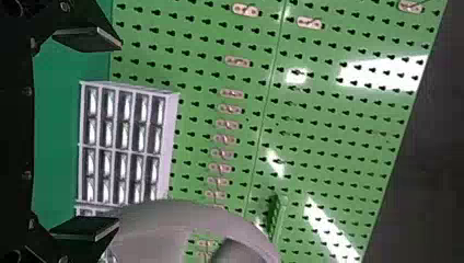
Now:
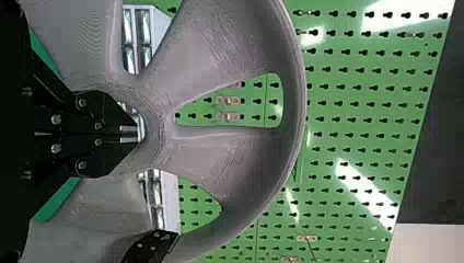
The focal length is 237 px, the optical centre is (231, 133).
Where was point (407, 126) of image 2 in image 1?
[371, 193]
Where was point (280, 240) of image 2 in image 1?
out of view
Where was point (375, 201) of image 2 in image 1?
[340, 252]
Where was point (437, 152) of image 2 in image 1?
[393, 213]
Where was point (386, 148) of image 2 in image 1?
[353, 209]
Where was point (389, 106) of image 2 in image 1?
[358, 176]
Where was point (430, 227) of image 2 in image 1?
out of view
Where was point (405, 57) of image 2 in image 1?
[374, 138]
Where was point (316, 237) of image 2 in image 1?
out of view
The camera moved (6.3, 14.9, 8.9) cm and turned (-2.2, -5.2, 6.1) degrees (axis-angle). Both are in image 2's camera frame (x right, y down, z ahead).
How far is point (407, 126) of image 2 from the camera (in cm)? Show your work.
Same point in image 1: (371, 193)
Lens distortion: small
Corrected for the turn = (371, 193) rotated by (2.2, 5.2, -6.1) degrees = (406, 170)
Parallax in y = 170 - 126 = 44 px
Pixels from centre = 170 - 133 = 37 px
Depth = (focal length * move down - pixels from centre * move ahead) / parallax = (237 * 14.9 - 37 * 8.9) / 44 = (3531.3 - 329.3) / 44 = 3202 / 44 = 72.8 cm
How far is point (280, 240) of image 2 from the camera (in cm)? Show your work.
Same point in image 1: out of view, so can't triangulate
Estimated depth: about 86.5 cm
